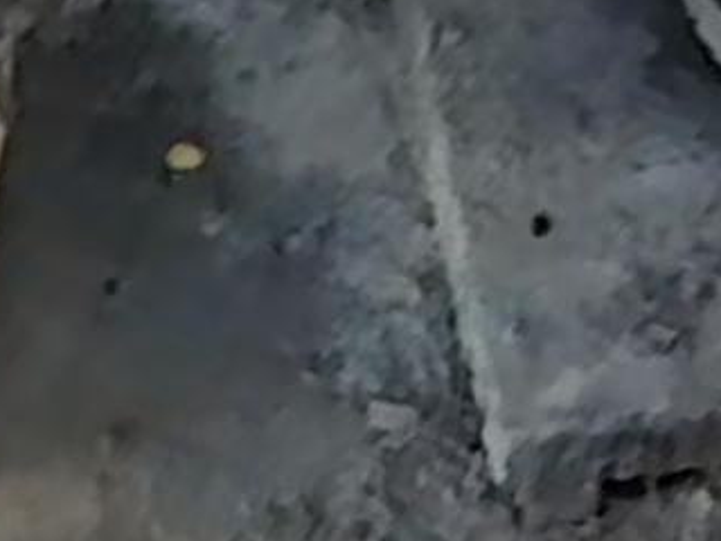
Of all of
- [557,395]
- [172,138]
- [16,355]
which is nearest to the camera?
[557,395]

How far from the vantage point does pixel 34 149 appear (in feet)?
2.923

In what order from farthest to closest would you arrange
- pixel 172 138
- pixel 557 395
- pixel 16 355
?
pixel 172 138
pixel 16 355
pixel 557 395

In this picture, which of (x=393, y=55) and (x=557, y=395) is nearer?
(x=557, y=395)

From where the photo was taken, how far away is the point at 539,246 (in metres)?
0.803

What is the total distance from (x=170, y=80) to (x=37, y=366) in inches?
7.46

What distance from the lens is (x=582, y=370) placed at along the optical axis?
760mm

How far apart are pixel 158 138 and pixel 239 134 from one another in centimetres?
4.3

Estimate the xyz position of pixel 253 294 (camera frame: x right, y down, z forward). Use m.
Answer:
(-0.054, 0.012, 0.878)

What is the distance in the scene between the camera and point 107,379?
84.0cm

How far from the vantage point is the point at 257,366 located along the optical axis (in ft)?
2.805

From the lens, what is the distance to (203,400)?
839 mm

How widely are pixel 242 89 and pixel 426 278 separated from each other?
163 mm

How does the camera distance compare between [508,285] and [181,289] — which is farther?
[181,289]

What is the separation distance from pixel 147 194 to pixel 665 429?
0.304m

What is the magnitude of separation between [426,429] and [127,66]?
0.270 metres

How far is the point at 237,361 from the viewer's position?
855 millimetres

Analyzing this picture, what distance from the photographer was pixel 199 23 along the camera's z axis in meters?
0.970

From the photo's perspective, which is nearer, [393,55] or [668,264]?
[668,264]

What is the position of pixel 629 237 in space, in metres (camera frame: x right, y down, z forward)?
(0.125, -0.015, 0.807)

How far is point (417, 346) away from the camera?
85.2 cm

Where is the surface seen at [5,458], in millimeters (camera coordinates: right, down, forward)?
(-166, 88, 807)

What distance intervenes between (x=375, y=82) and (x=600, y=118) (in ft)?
0.445
